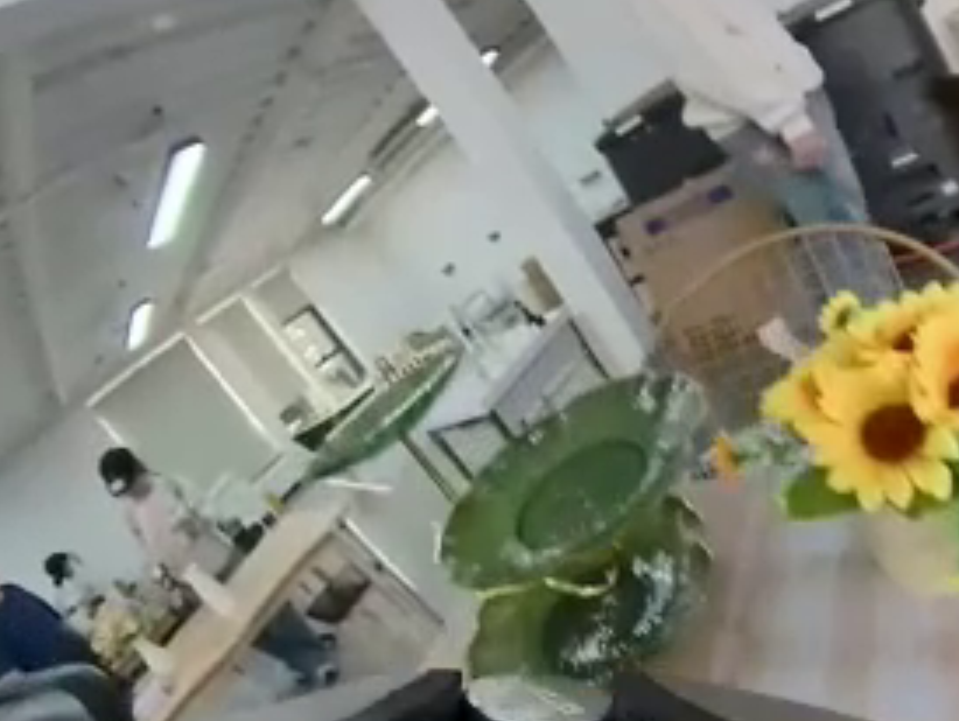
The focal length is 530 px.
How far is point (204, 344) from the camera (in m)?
5.17
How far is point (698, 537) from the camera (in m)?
0.41
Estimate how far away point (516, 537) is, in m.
0.35
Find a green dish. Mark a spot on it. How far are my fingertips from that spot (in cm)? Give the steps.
Where the fingertips would meet: pixel (513, 661), depth ~ 10.7 cm
Green dish: pixel (561, 498), depth ~ 35.5 cm
Ahead = object depth - fingertip depth = 35.5 - 10.7 = 24.8 cm
Right of the fingertips ~ 1.7 cm
Down from the fingertips ~ 0.6 cm
Total distance = sqrt(ahead**2 + right**2 + down**2) = sqrt(24.8**2 + 1.7**2 + 0.6**2) = 24.9 cm
